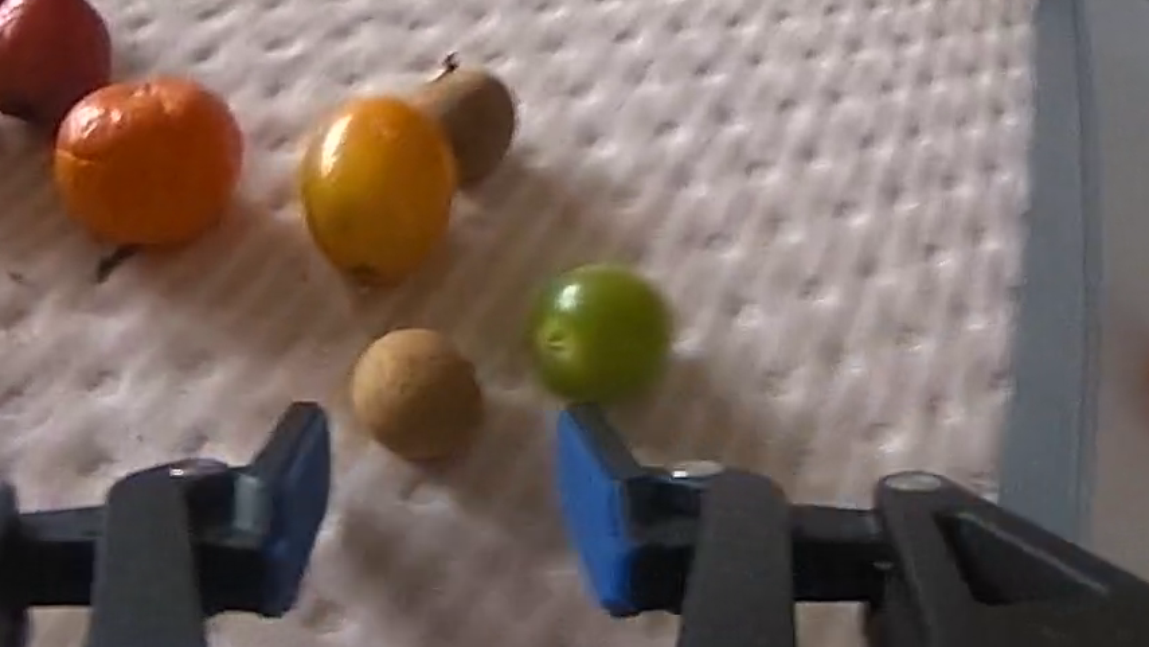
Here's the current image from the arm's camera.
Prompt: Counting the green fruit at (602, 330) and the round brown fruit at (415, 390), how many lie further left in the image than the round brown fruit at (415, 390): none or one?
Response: None.

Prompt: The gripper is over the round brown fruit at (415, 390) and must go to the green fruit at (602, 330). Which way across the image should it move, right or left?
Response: Right.

